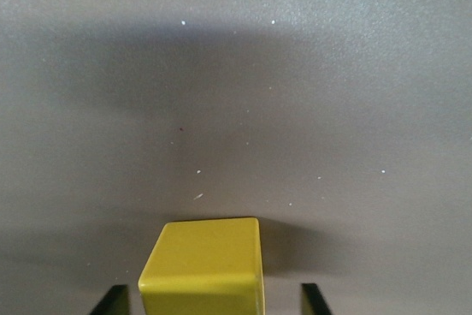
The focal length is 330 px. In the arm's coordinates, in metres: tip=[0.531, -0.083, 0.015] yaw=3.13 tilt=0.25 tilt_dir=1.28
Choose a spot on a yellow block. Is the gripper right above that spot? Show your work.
Yellow block: at (202, 277)
Going straight down, the gripper lands at: (215, 296)
Offset right in the image ~ -0.003 m
Offset up in the image ~ 0.024 m
Image right, in the arm's axes = (cos(yaw), sin(yaw)) = (cos(3.13), sin(3.13)) = (-1.000, 0.012)
Image up, in the arm's axes = (-sin(yaw), cos(yaw)) = (-0.012, -1.000)
Move = offset right * image right + offset up * image up = -0.003 * (-1.000, 0.012) + 0.024 * (-0.012, -1.000) = (0.003, -0.024) m
New position = tip + move = (0.531, -0.083) + (0.003, -0.024) = (0.534, -0.107) m
Distance to move = sqrt(0.003**2 + (-0.024)**2) = 0.024 m
Lined up (within 0.02 m)? 0.024 >= 0.02, so no
